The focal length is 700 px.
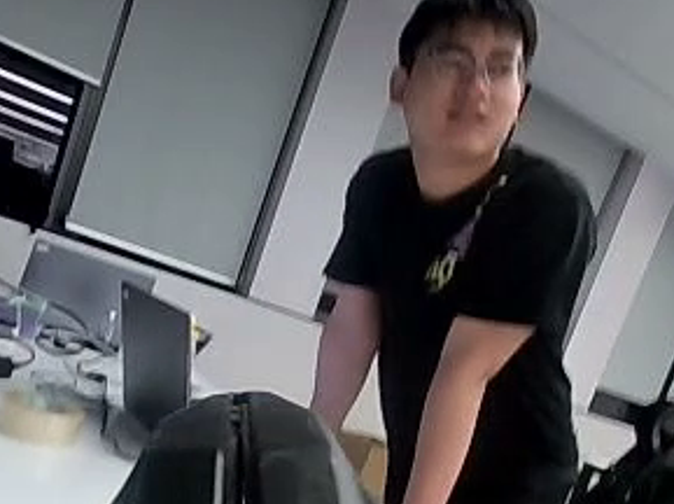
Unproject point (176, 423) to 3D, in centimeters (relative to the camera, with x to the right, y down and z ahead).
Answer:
(-1.9, 2.1, 8.2)

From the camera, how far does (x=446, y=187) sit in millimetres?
1132

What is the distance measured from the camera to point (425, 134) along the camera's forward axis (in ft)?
3.570

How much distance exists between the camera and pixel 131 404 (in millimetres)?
1147

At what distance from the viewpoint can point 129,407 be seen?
45.66 inches

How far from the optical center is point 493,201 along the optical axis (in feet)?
3.565

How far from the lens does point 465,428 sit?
1036 millimetres

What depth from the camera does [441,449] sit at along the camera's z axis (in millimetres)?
1023

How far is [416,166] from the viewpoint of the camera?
116.5 centimetres

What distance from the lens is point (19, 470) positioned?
28.95 inches
